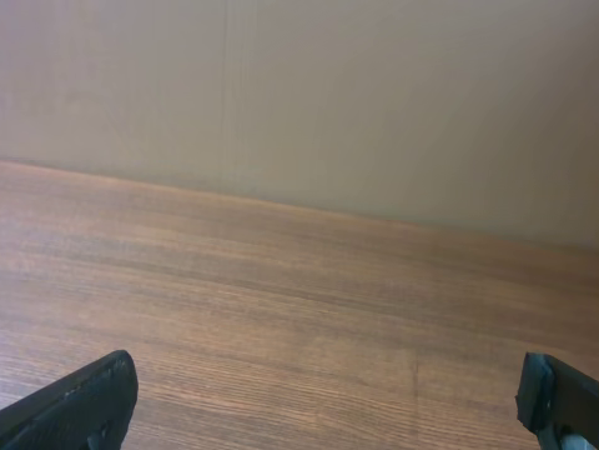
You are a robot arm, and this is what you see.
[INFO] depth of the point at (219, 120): 0.612 metres.
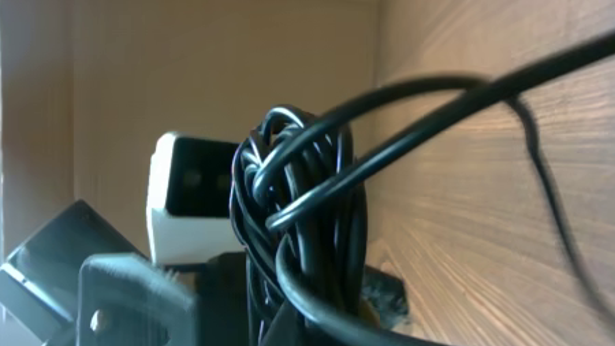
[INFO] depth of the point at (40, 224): 0.930 metres.
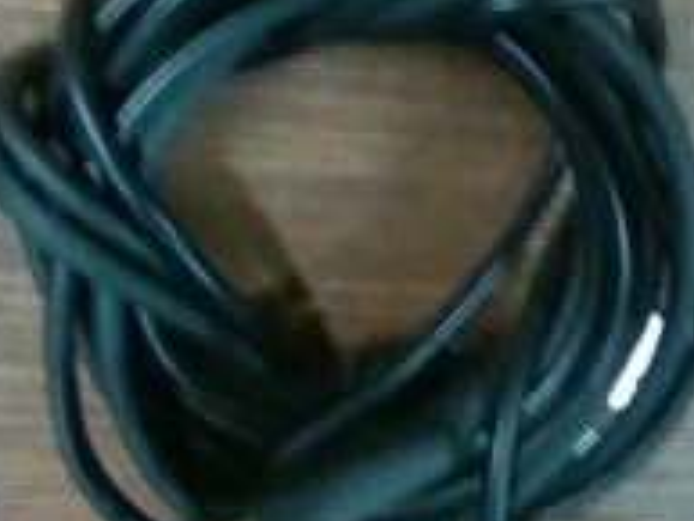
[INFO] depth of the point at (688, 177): 0.149 metres.
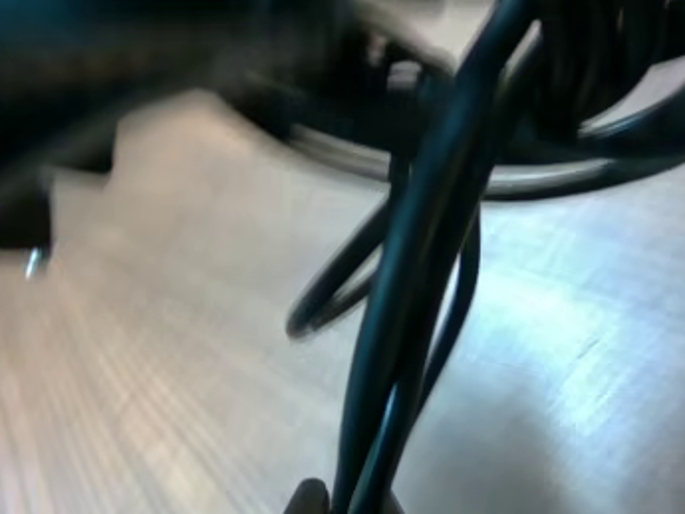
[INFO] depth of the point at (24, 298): 0.464 metres.
